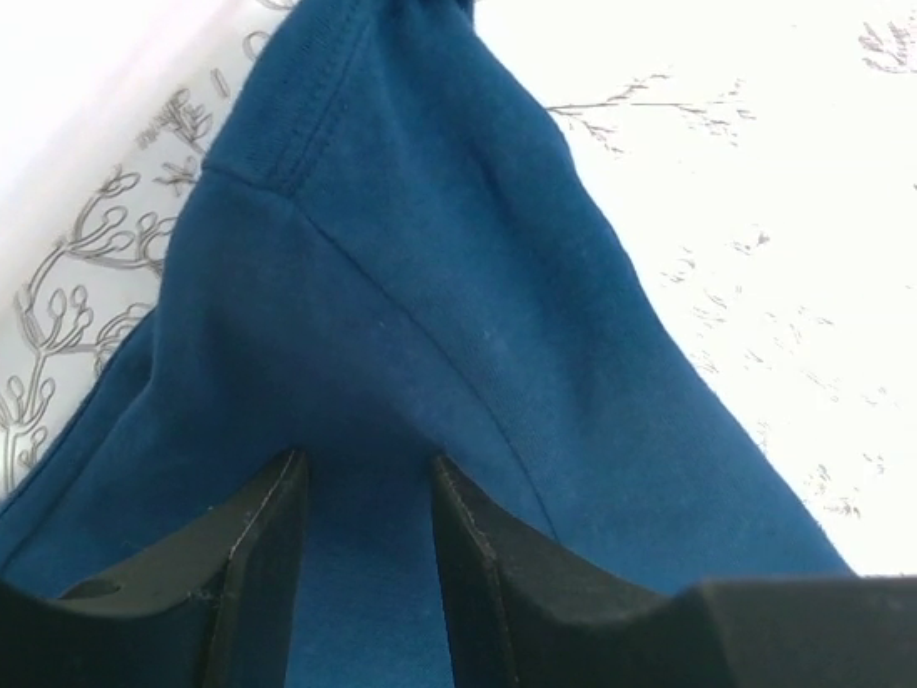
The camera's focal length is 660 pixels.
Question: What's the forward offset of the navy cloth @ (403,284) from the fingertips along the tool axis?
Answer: 0.027 m.

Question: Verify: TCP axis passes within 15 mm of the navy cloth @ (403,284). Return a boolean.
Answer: False

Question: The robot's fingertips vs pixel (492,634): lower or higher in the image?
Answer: Higher.

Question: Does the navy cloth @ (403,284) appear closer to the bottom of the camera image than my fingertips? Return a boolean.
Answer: False.

